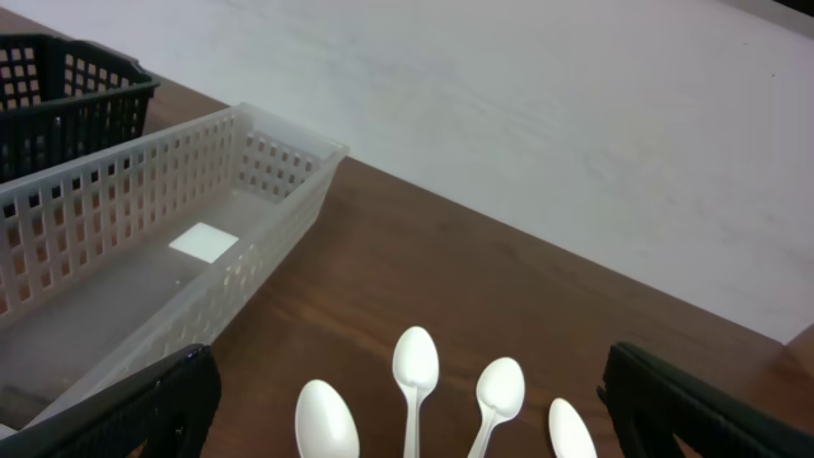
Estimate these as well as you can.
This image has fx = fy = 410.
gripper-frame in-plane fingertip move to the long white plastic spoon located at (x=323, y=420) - left by 5 cm; down by 14 cm
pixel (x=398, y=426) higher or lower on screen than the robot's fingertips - lower
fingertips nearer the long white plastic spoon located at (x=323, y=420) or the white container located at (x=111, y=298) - the long white plastic spoon
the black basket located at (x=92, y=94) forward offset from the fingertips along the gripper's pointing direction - 27 cm
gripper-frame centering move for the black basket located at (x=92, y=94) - left by 26 cm; up by 3 cm
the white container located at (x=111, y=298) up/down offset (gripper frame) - down by 9 cm
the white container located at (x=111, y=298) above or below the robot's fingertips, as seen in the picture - above
